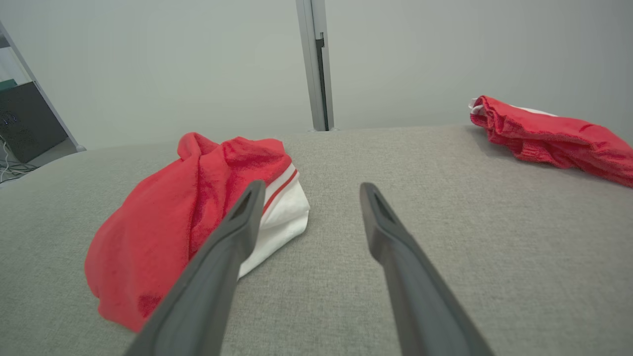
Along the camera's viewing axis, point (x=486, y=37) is 0.538 m out.
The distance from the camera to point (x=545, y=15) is 0.493 m.
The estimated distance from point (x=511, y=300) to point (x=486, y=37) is 0.609 m.
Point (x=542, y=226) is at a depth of 0.200 m.
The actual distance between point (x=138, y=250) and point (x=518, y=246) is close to 0.278 m.
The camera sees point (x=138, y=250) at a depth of 0.152 m.
